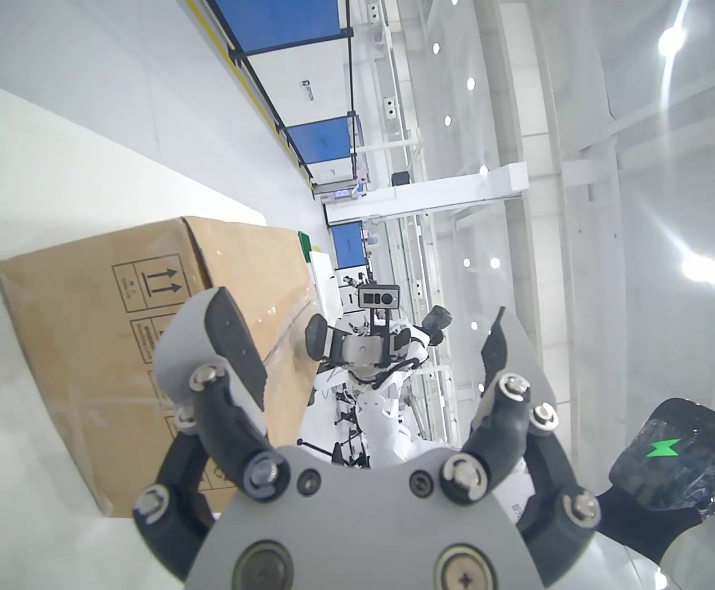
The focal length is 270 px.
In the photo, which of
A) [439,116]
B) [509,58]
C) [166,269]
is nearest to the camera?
[166,269]

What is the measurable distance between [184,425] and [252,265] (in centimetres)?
20.1

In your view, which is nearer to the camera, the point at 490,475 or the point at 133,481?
the point at 490,475

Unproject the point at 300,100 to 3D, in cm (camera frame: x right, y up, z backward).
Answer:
(-76.4, 231.8, -308.3)

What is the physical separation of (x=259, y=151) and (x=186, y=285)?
3217mm

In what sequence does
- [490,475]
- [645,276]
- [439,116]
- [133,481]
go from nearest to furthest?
[490,475] < [133,481] < [645,276] < [439,116]

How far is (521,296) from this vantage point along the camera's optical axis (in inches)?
204.40

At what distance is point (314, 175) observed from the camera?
206.17 inches

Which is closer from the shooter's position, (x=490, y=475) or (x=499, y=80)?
(x=490, y=475)

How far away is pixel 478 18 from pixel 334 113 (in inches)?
145.31

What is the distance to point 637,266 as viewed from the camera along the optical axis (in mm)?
3411

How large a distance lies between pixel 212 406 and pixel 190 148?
2.048 m

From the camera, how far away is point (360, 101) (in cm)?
539.5

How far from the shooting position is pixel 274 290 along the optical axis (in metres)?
0.303

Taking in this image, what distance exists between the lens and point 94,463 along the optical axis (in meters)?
0.202

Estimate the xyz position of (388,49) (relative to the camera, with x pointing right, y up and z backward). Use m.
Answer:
(0.462, 4.945, -5.123)

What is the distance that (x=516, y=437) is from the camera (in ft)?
0.221

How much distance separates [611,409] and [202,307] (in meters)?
5.857

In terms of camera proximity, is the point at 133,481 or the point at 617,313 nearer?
the point at 133,481

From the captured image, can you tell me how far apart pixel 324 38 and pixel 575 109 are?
380.5 centimetres

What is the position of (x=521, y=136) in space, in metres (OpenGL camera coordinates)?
(2.567, 2.622, -4.245)

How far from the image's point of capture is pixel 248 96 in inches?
104.65

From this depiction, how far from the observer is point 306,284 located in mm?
451
